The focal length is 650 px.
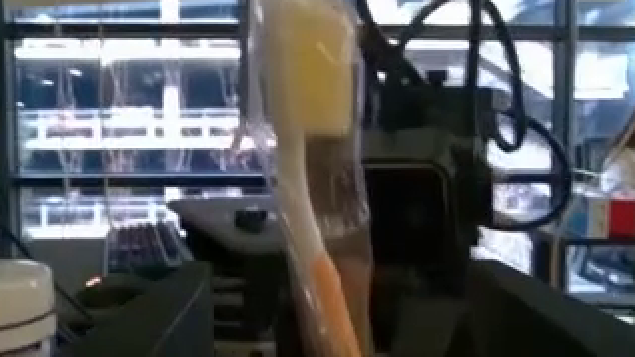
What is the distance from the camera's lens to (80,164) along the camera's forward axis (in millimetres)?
3431

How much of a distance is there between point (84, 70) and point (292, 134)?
3524 millimetres

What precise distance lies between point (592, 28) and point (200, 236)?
119.77 inches

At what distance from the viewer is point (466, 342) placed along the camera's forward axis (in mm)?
210

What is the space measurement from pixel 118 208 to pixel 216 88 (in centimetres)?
83.9

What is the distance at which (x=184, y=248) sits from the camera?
3.931 feet

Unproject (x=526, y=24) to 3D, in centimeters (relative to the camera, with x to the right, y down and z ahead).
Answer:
(112.4, -83.3, 353.2)

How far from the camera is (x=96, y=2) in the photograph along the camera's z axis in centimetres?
335.2

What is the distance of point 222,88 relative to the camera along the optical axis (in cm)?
344.7

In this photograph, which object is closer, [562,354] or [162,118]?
[562,354]

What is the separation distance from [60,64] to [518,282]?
3.617 metres

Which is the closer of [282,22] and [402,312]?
[282,22]

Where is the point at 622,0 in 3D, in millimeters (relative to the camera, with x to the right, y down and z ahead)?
(1640, -961, 3535)

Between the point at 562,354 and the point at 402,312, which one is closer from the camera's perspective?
the point at 562,354

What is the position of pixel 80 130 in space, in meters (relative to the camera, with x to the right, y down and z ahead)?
(-1.274, -0.258, 3.415)

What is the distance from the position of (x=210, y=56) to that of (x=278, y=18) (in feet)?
11.161

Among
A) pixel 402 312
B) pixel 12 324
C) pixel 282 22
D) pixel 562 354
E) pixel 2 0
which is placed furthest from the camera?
pixel 2 0

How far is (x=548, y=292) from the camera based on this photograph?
9.2cm

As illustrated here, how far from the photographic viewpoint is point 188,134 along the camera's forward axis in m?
3.461

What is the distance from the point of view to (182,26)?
11.138 ft

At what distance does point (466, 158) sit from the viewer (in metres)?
0.241

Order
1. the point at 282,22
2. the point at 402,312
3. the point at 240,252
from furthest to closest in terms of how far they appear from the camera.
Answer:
the point at 240,252
the point at 402,312
the point at 282,22

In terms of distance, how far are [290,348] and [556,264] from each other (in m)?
2.348
